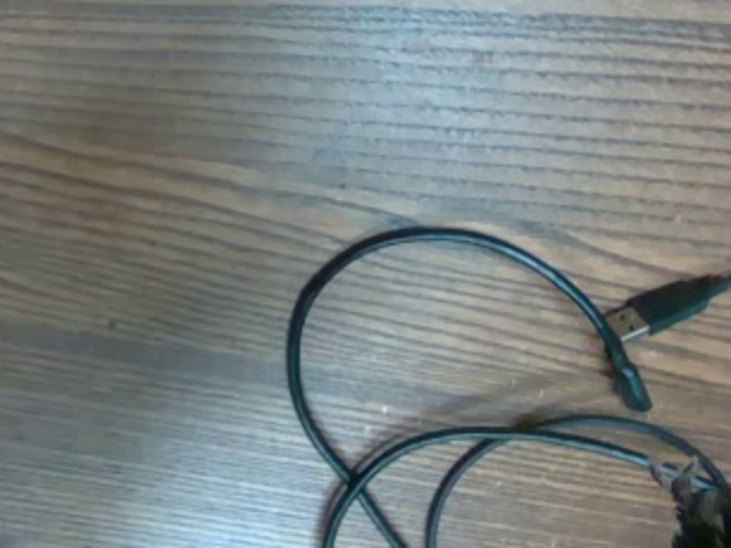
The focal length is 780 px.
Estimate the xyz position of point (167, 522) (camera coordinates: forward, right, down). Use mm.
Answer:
(316, -81, 102)

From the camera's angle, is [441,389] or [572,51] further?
[441,389]

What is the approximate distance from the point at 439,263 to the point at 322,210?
5.0cm

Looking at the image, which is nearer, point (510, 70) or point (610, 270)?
point (510, 70)

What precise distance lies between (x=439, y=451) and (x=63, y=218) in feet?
0.579

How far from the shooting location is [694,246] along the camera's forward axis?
0.319 meters

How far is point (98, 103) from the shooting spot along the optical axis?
0.274m

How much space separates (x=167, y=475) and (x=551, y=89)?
0.214 m

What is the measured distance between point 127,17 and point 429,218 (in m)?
0.134

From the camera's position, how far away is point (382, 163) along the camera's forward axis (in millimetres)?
294

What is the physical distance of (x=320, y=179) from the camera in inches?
11.49

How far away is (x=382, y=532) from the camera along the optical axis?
0.328m

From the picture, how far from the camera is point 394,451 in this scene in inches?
12.61

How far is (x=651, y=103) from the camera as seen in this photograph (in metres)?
0.303

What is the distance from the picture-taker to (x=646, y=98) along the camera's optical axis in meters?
0.302

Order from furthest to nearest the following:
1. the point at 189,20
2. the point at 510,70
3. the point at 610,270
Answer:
the point at 610,270
the point at 510,70
the point at 189,20

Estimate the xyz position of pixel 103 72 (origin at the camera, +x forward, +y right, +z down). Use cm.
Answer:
(27.2, -9.5, -7.3)

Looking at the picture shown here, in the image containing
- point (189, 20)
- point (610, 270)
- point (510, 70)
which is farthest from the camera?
point (610, 270)

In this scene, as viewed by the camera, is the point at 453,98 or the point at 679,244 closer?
the point at 453,98

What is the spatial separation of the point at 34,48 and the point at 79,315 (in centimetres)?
10.0

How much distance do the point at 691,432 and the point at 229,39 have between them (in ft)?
0.815

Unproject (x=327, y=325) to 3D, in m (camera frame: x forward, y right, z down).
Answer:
(0.306, -0.015, 0.020)

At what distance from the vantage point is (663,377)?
0.331 m
